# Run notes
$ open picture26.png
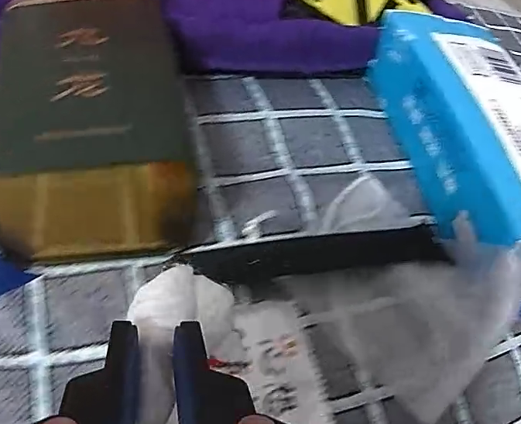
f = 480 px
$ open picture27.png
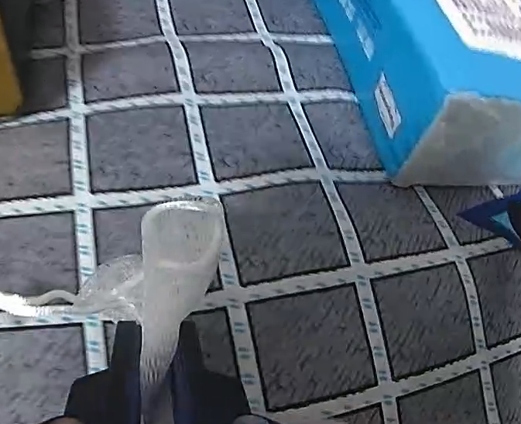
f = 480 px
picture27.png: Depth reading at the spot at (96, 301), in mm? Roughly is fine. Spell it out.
one hundred thirty-one millimetres
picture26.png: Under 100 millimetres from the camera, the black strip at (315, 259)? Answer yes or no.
no
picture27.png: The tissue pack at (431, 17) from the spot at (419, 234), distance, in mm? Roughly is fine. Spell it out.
seventy-six millimetres
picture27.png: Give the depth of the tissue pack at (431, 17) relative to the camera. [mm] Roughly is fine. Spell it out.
one hundred forty-nine millimetres
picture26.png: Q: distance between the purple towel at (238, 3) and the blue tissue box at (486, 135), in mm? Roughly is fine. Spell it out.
two hundred two millimetres
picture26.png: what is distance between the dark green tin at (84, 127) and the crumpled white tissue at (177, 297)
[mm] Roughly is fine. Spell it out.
sixty-eight millimetres
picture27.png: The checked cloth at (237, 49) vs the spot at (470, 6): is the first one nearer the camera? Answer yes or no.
no
